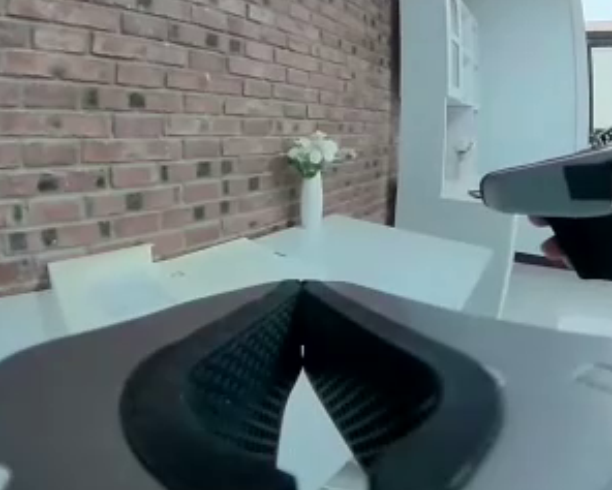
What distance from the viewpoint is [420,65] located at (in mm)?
1333

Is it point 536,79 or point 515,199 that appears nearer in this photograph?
point 515,199

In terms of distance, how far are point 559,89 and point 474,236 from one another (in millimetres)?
1617

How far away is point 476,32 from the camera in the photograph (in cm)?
179.5

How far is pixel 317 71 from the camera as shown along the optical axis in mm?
1029

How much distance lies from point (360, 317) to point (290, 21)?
1.078 meters

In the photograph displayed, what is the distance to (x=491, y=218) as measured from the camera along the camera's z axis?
140.7 cm

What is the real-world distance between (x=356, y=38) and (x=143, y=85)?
3.292 ft

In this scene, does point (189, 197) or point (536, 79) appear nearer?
point (189, 197)

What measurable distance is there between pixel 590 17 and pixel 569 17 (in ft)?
0.992

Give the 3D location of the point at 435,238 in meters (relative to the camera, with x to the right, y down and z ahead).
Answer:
(0.431, -0.005, 1.029)

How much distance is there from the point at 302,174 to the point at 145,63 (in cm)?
59.8

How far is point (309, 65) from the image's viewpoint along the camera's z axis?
3.243ft

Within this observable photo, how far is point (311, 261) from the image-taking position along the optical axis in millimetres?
867

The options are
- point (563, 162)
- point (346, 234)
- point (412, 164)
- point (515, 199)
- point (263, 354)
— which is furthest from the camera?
point (412, 164)

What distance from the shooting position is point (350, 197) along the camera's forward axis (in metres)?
1.417

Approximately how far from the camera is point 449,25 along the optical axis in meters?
1.214

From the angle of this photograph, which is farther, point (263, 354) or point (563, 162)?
point (563, 162)

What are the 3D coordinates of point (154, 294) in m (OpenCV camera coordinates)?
(-0.298, 0.111, 0.614)

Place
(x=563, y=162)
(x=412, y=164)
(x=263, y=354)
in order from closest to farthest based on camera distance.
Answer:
(x=263, y=354)
(x=563, y=162)
(x=412, y=164)

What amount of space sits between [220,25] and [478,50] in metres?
2.269

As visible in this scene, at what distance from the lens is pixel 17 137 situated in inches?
17.89

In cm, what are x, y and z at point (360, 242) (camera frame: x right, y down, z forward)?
(17.3, -0.3, 100.7)
